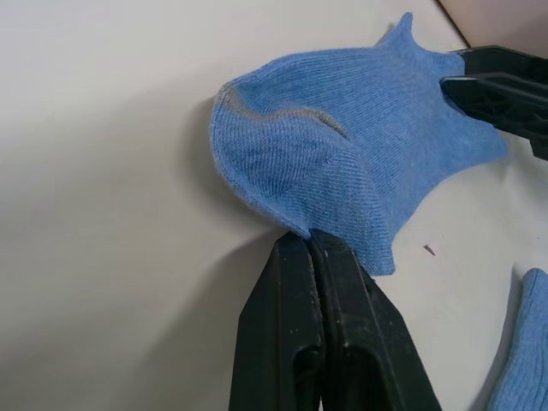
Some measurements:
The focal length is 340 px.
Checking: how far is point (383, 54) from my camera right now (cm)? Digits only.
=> 15.3
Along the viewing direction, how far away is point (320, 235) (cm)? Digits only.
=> 8.1
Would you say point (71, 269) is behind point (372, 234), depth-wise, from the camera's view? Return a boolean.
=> false
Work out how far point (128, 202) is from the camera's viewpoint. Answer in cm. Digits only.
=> 8.3
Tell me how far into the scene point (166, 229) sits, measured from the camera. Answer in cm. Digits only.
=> 8.6
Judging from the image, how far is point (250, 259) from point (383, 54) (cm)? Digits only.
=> 11.6
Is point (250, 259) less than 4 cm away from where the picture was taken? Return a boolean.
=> false
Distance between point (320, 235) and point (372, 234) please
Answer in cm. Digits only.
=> 2.4
